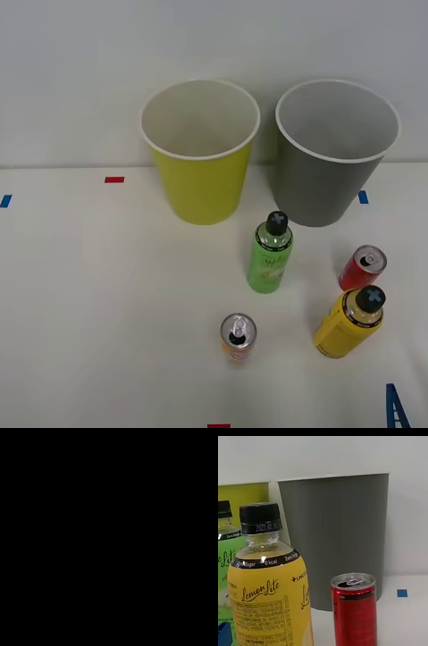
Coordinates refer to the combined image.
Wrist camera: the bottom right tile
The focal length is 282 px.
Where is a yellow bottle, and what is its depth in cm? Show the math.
Position in the image: (274, 634)
Endpoints: (236, 630), (311, 622)
Size in the image = sqrt((311 - 236)^2 + (630 - 622)^2) = 75 px
Real size: about 5.9 cm
Depth = focal length * real size / size in the image = 282 * 5.9 / 75 = 22.2 cm
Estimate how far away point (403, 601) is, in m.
0.51
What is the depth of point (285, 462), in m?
0.61
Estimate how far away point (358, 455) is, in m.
0.59
